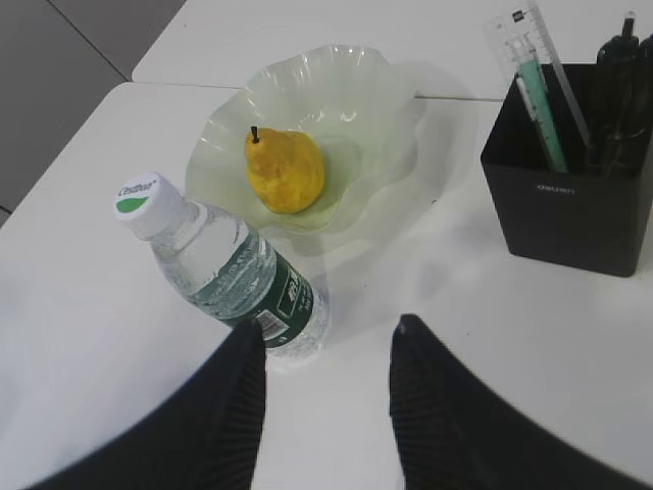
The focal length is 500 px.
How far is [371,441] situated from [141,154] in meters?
0.476

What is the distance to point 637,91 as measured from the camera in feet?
0.794

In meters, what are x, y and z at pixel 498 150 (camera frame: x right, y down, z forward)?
(0.096, -0.042, 0.284)

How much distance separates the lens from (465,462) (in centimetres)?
6.4

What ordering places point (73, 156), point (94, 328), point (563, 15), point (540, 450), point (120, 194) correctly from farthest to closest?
1. point (73, 156)
2. point (94, 328)
3. point (563, 15)
4. point (120, 194)
5. point (540, 450)

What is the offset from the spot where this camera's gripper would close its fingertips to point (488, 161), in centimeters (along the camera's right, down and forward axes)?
(8.8, -6.0, 15.4)

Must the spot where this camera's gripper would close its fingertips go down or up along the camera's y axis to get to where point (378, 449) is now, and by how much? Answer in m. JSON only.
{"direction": "down", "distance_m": 0.115}

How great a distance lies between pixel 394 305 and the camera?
0.364 m

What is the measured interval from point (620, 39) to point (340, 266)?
244mm

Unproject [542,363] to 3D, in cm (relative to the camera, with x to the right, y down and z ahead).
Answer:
(12.7, 8.2, 30.0)

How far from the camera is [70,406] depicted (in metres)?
0.461

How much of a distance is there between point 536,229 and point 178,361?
306mm

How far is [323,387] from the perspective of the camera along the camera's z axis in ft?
1.168

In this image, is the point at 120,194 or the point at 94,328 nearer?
the point at 120,194

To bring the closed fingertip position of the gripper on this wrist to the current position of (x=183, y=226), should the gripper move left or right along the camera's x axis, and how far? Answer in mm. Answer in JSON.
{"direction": "left", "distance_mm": 77}

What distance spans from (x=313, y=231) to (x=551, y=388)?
0.695 feet

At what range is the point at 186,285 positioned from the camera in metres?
0.289

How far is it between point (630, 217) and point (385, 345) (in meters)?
0.173

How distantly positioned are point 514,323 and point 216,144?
317 millimetres

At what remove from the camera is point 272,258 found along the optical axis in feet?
1.051

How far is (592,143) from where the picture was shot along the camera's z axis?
27.3 centimetres

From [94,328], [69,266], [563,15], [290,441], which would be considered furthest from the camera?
[69,266]

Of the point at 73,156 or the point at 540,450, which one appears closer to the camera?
the point at 540,450

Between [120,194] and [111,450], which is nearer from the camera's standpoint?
[111,450]

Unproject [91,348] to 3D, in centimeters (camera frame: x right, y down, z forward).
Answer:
(-23.0, 12.0, 49.0)

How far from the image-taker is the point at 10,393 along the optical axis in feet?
1.676

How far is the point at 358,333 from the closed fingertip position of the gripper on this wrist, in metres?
0.252
